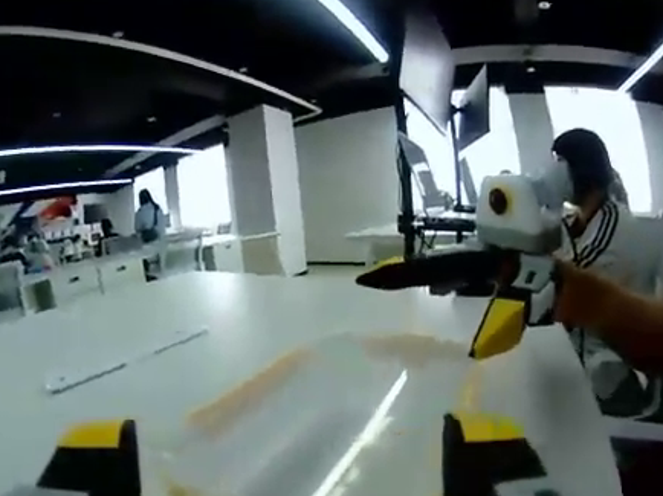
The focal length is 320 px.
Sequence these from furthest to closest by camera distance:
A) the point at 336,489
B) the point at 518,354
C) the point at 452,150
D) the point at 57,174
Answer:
1. the point at 57,174
2. the point at 452,150
3. the point at 518,354
4. the point at 336,489

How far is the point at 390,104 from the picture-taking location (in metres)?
4.624

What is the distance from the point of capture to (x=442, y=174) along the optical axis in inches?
165.50

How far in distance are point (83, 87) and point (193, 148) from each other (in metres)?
2.828

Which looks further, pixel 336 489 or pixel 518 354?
pixel 518 354

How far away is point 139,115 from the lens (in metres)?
3.727

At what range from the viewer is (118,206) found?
5.385 metres

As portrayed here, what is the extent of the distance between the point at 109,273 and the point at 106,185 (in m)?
4.718

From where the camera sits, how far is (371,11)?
2.457 meters

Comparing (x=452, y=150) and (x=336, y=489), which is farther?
(x=452, y=150)

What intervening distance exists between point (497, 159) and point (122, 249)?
16.589ft

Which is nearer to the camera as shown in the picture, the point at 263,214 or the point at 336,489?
the point at 336,489

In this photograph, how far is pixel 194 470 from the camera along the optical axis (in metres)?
0.184

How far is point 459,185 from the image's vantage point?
1560 millimetres

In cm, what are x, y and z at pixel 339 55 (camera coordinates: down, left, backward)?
(-234.4, -17.8, -343.3)

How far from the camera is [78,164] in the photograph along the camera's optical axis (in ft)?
14.893

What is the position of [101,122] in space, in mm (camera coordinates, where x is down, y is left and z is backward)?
(-1904, 3201, -3507)

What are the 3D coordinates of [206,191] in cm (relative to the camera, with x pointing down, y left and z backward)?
(-104.1, 219.5, -540.0)

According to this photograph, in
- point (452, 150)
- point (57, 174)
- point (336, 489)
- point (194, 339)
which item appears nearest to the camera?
point (336, 489)

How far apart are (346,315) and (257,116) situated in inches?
170.94

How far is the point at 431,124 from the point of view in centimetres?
98.1

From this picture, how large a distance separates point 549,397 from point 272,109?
4801mm

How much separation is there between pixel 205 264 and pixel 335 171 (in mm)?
2871
